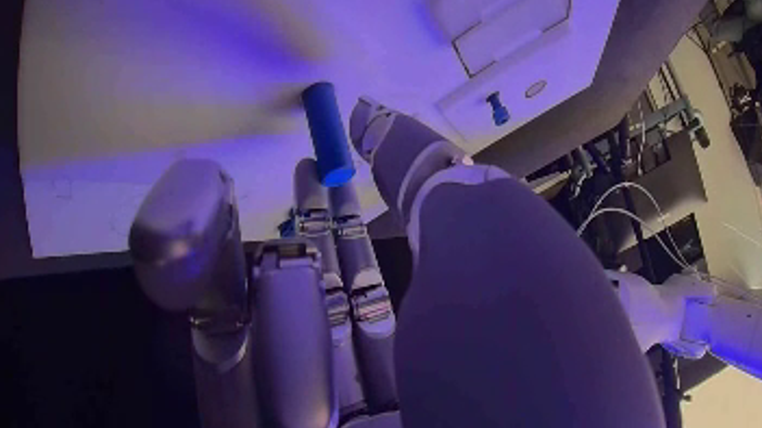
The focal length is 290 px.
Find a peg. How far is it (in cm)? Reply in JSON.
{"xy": [324, 129], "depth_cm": 12.3}
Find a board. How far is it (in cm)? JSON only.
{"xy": [192, 3], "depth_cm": 7.0}
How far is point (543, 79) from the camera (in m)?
0.24
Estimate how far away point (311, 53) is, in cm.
12.1
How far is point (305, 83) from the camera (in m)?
0.14
